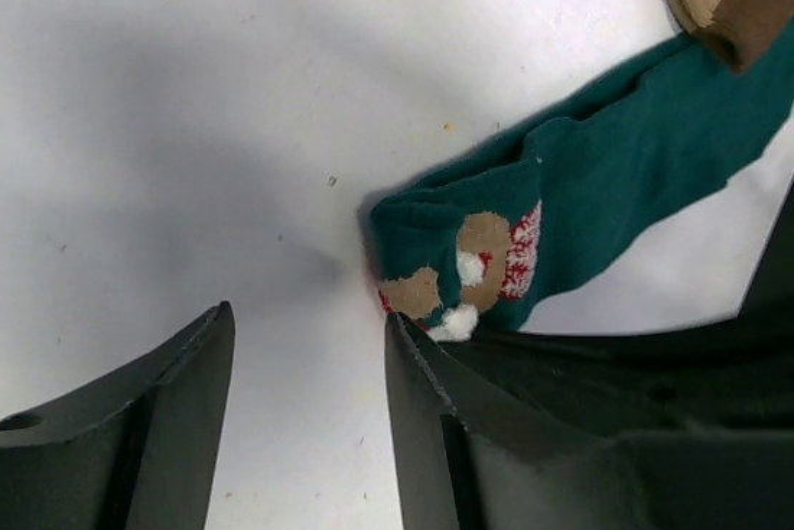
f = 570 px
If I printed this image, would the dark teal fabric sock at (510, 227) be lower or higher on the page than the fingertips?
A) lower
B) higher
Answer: B)
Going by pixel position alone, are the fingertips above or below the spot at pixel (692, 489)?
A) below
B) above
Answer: B)
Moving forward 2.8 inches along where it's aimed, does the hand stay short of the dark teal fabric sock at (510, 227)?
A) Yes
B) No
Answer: B)
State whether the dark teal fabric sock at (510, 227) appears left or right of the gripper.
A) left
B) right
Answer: B)
